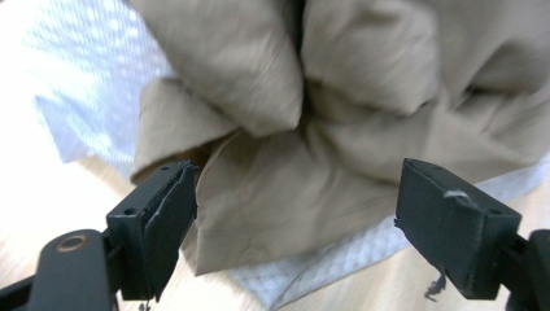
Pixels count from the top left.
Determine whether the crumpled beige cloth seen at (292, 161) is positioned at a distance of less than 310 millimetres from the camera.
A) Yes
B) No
A

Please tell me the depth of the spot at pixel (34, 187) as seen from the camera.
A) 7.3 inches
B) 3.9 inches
A

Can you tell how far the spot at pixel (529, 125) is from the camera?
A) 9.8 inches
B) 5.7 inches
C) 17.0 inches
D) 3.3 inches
B

